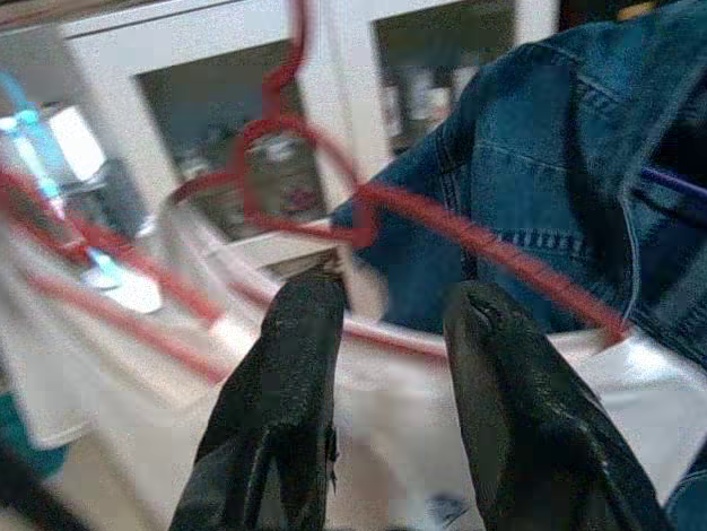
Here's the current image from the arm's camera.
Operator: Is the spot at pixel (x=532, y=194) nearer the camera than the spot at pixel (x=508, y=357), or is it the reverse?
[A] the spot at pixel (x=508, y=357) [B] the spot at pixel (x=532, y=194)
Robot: [A]
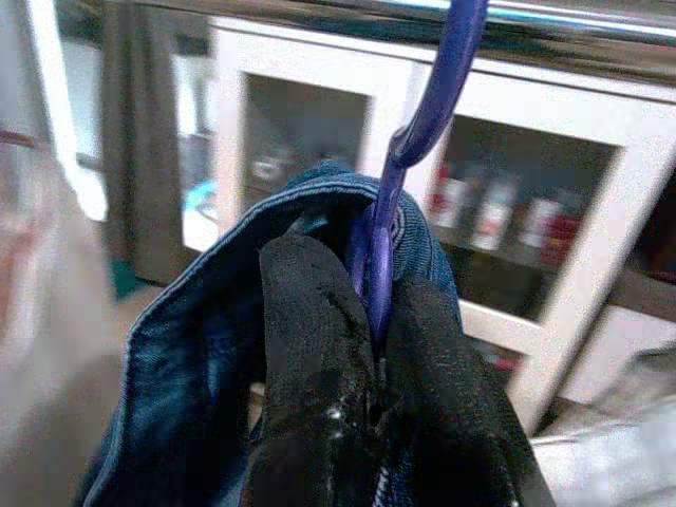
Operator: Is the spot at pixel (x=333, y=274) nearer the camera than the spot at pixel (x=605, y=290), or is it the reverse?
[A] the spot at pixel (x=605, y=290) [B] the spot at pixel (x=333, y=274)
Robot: [B]
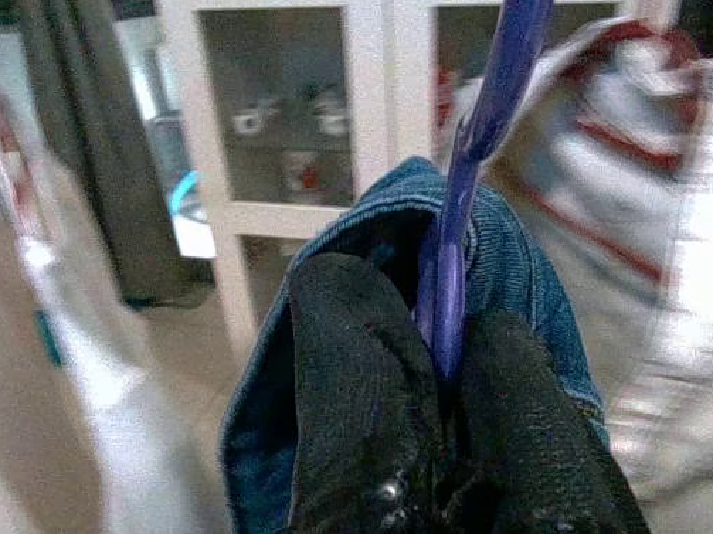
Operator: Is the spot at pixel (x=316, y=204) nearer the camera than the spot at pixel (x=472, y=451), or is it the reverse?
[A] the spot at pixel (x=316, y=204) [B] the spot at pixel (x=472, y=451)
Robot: [B]
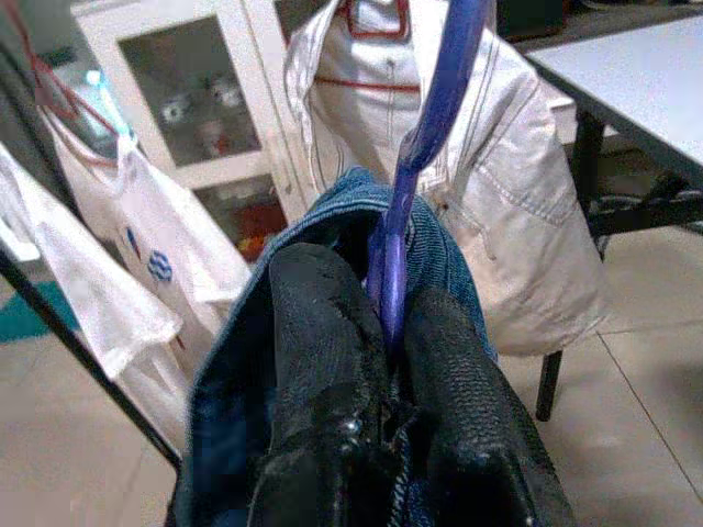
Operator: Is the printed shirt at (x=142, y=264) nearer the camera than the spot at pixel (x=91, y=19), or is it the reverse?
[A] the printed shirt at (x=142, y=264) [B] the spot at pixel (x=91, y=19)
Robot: [A]
